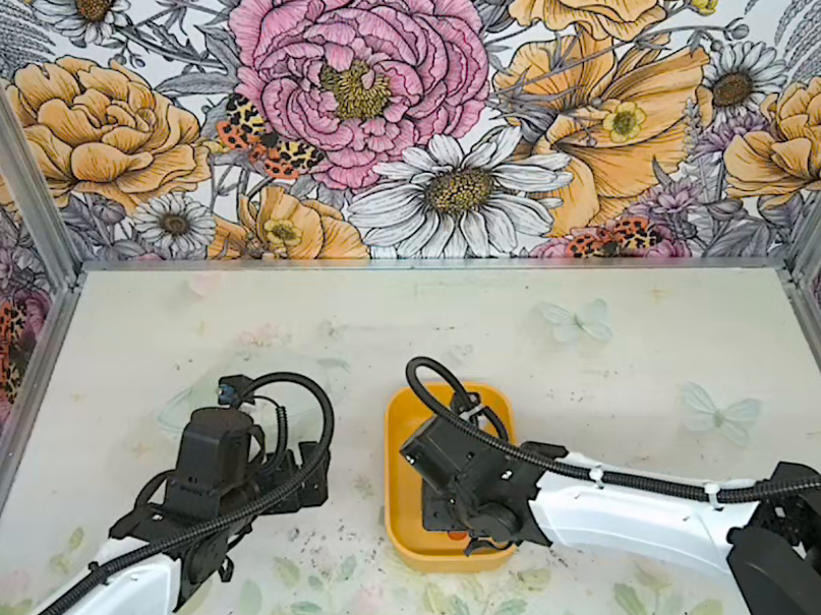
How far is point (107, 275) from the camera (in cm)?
124.4
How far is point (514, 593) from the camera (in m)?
0.902
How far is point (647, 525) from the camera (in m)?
0.559
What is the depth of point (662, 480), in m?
0.557
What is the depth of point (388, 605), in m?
0.895
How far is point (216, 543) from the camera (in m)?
0.652
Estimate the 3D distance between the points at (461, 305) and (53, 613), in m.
0.789
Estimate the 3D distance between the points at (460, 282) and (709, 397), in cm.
41.1
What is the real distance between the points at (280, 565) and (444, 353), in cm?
38.9
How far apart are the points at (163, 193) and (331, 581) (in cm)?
64.2
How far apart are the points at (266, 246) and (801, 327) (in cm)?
85.0
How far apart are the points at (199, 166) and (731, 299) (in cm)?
84.3
